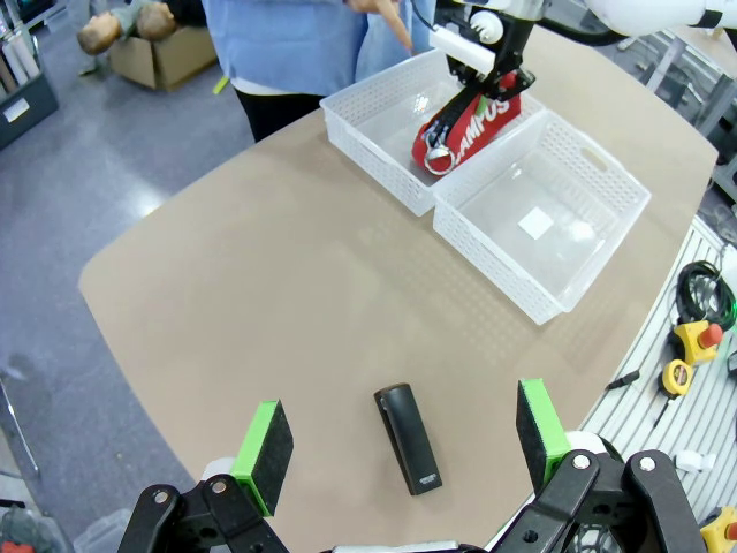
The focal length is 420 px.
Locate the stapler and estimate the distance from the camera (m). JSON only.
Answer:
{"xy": [409, 442], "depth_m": 0.393}

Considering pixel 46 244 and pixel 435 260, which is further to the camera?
pixel 46 244

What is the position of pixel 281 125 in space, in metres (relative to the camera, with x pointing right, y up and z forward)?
(-0.187, 0.336, 0.834)

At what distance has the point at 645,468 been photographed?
7.7cm

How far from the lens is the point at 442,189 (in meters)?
0.503

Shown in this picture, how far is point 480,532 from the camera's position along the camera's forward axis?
1.267 feet

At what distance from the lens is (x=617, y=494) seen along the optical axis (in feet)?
0.255

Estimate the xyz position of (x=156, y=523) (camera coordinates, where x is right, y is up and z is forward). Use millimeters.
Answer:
(-48, -55, 75)

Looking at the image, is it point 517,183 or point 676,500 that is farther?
point 517,183

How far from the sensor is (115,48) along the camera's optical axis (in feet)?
5.950

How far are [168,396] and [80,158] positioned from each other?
199.2cm

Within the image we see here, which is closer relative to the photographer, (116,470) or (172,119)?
(116,470)

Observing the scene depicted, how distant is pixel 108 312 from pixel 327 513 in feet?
1.191

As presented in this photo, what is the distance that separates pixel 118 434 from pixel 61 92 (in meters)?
2.275

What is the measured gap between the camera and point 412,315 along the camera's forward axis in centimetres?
49.6

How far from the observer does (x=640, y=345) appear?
0.647m

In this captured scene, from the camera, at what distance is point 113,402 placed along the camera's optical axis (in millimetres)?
1227

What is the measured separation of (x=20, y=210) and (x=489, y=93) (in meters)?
2.224
